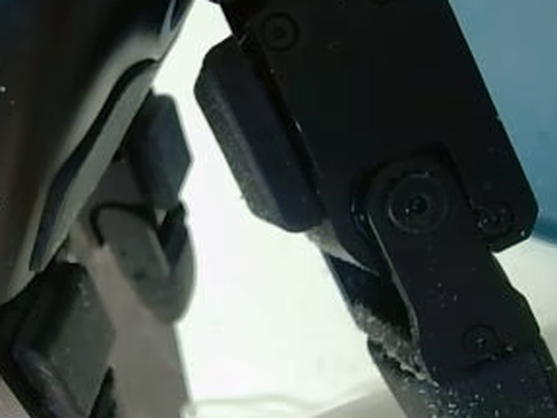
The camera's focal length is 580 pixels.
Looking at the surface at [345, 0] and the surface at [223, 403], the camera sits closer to the surface at [345, 0].
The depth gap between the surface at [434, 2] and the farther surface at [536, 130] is twenty-one centimetres.
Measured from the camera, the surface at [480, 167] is seven centimetres away.
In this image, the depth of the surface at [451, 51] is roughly seven centimetres.
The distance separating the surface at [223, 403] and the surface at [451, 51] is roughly fifty-seven centimetres.
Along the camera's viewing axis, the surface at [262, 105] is seven centimetres out.
